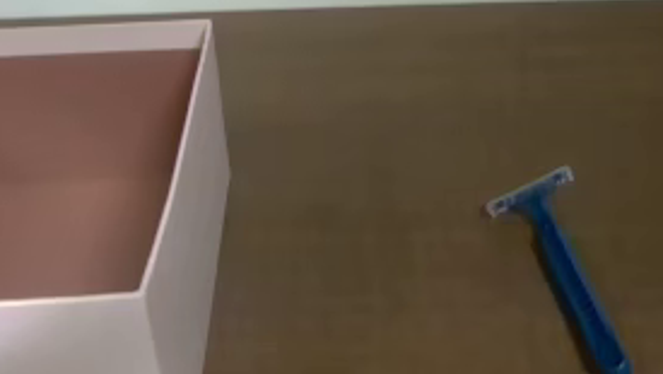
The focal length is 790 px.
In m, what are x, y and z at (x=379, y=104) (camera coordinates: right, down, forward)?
(0.030, -0.052, 0.488)

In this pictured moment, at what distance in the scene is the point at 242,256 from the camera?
376mm

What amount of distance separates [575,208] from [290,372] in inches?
6.72

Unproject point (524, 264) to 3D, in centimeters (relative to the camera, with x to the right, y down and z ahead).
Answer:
(8.8, 3.4, 36.5)

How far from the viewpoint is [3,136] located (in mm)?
412

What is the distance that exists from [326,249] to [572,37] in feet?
0.937

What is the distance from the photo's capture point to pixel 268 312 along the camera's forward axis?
0.346 metres

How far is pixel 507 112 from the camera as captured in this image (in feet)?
1.568

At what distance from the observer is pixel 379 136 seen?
18.07 inches

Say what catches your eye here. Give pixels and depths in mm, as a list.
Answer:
- razor (572,297): 334 mm

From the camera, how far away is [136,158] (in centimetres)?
42.7

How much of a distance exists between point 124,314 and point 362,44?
372mm

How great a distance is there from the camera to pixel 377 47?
0.557 m

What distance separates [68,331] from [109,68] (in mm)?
193

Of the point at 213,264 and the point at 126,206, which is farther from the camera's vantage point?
the point at 126,206

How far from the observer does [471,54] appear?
541 millimetres

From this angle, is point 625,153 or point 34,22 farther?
point 34,22
